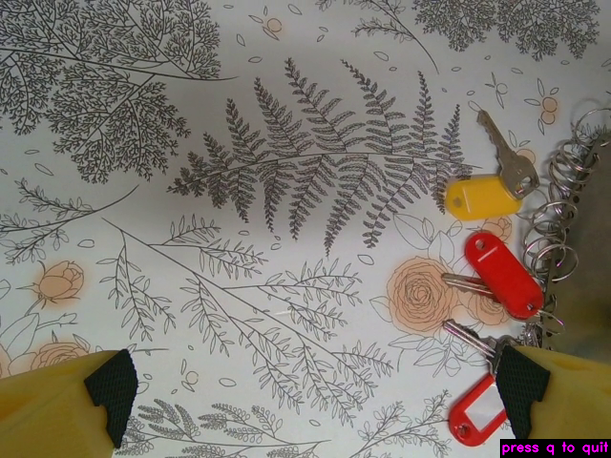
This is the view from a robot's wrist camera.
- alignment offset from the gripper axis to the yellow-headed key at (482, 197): right by 8.9 cm, up by 0.2 cm
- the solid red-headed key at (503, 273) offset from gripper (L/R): right by 9.8 cm
